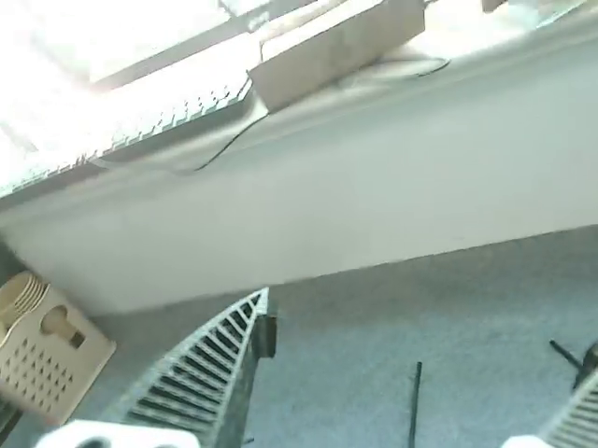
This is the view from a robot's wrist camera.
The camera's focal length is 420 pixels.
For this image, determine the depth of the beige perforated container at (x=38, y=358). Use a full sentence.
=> From where the picture was taken, the beige perforated container at (x=38, y=358) is about 60.2 cm away.
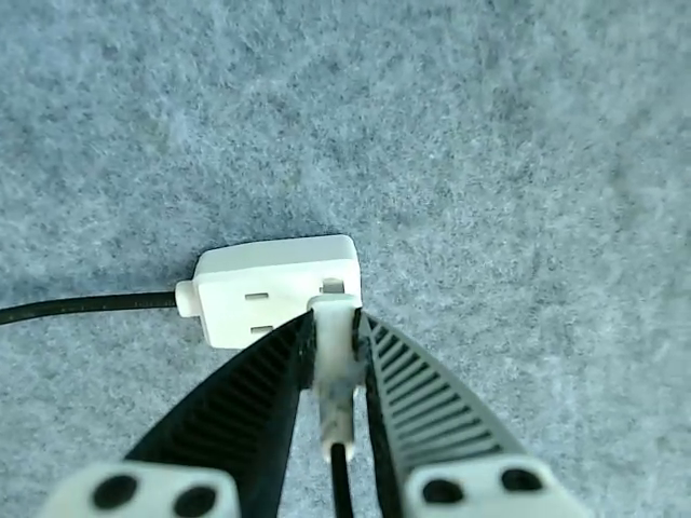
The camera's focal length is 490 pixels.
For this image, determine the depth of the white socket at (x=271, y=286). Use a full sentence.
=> From where the picture was taken, the white socket at (x=271, y=286) is about 14.8 cm away.
